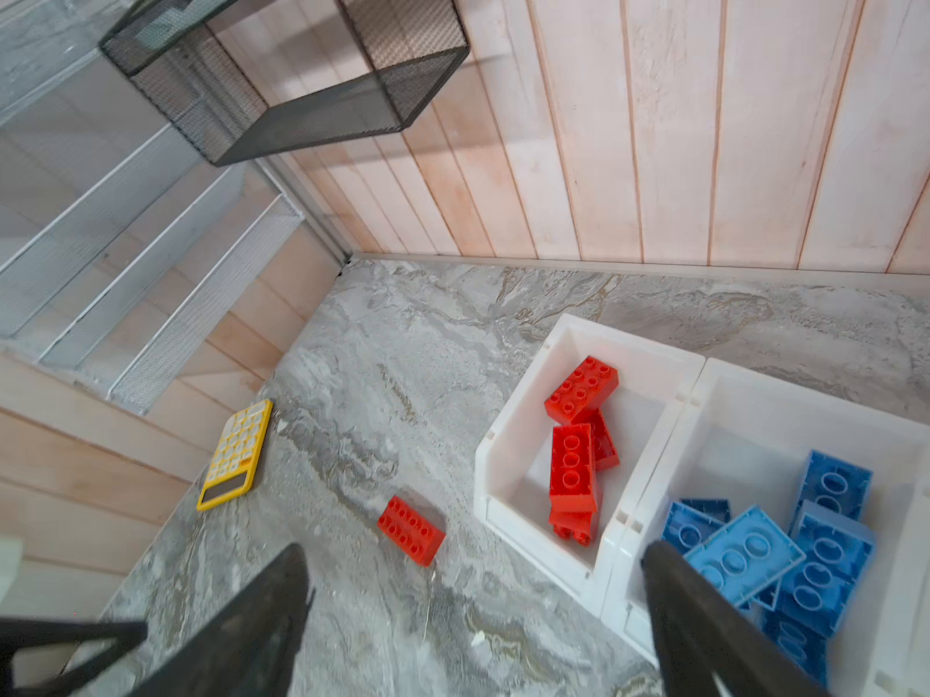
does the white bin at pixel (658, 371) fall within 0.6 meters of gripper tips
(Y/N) Y.
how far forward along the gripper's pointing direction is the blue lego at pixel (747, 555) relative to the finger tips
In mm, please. 86 millimeters.
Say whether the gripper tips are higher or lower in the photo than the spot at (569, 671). Higher.
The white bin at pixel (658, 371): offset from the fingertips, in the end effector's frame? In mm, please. Right by 151 millimeters; down by 73 millimeters; forward by 206 millimeters.
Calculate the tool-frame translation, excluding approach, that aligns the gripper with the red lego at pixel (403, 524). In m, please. Left by 0.065 meters; down by 0.227 meters.
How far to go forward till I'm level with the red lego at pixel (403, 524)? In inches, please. 7.8 inches.
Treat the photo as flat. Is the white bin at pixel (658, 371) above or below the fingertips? Above.
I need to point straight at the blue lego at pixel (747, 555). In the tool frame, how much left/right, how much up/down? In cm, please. Right by 16.1 centimeters; down by 11.8 centimeters.
